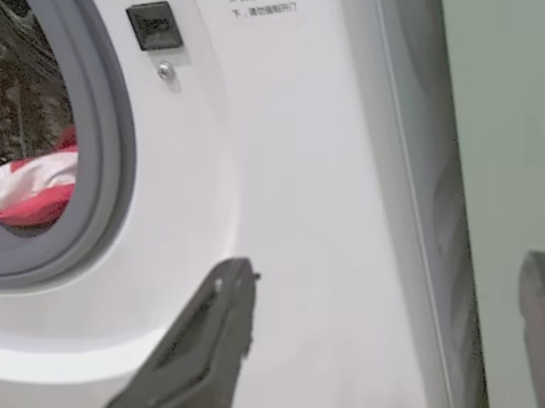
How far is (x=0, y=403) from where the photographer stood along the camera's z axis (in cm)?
56.8

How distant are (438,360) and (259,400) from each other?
5.13 inches

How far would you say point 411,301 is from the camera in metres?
0.359

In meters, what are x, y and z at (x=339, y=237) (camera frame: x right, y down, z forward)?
(0.035, 0.018, 0.340)

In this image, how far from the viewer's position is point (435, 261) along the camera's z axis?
35.5 centimetres

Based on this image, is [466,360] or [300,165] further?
[466,360]

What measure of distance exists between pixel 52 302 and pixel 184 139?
20.3 centimetres

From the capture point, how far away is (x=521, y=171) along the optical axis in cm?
29.0

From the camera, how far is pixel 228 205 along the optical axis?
361mm

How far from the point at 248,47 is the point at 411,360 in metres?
0.211

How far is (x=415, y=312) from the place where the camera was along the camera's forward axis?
365 mm

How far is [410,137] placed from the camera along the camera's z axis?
308mm

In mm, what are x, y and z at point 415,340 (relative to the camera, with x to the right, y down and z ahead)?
(83, 80, 376)

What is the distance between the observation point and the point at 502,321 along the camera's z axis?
34.9 cm

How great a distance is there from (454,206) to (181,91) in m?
0.154

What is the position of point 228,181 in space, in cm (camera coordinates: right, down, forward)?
(-2.2, -1.2, 35.2)

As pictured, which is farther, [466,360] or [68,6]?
[466,360]

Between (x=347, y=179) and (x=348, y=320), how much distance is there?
0.333 feet

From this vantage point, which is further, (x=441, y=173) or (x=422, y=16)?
(x=441, y=173)

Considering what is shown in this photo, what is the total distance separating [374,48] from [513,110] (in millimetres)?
66

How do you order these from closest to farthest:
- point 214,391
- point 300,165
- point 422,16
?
point 214,391 < point 422,16 < point 300,165

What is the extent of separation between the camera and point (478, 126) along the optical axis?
0.282m

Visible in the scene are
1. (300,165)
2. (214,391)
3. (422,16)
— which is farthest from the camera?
(300,165)
